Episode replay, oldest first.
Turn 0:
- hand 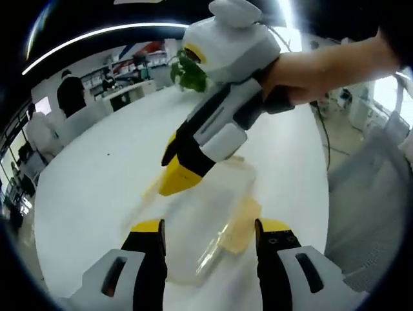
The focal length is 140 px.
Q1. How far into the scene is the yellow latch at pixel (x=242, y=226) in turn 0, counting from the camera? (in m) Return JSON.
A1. {"estimate_m": 0.177}

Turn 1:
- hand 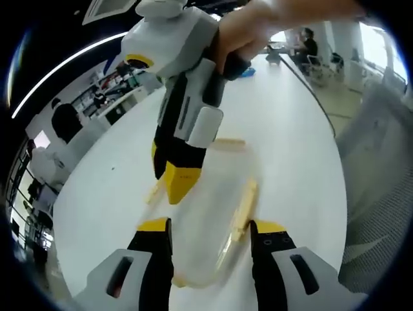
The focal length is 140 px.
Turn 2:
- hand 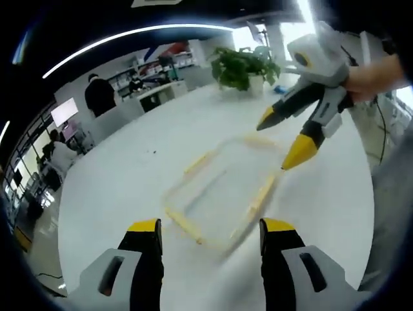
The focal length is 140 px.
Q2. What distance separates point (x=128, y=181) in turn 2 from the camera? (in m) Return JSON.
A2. {"estimate_m": 0.319}

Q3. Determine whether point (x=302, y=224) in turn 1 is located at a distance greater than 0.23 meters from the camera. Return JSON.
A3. {"estimate": false}

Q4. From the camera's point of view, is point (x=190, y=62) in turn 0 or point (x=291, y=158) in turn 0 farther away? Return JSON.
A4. {"estimate": "point (x=190, y=62) in turn 0"}

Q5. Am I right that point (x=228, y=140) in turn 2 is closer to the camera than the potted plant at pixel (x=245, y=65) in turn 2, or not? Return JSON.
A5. {"estimate": true}

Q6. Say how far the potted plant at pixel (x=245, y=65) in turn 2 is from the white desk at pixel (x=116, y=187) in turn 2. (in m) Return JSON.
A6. {"estimate_m": 0.689}

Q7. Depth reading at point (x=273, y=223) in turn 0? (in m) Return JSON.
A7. {"estimate_m": 0.087}

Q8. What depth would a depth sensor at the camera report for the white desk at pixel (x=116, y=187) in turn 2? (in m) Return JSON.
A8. {"estimate_m": 0.305}

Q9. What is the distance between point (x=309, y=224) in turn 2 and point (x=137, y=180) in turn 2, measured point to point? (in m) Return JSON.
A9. {"estimate_m": 0.379}

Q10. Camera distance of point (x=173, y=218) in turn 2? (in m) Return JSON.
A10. {"estimate_m": 0.201}

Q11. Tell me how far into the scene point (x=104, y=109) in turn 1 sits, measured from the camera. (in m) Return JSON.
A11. {"estimate_m": 2.712}

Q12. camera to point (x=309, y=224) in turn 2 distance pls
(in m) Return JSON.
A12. {"estimate_m": 0.148}

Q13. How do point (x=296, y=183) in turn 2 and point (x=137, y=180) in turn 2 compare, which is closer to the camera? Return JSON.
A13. {"estimate": "point (x=296, y=183) in turn 2"}

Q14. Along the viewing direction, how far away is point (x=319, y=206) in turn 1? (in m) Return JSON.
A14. {"estimate_m": 0.140}

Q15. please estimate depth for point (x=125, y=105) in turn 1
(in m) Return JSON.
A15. {"estimate_m": 2.778}

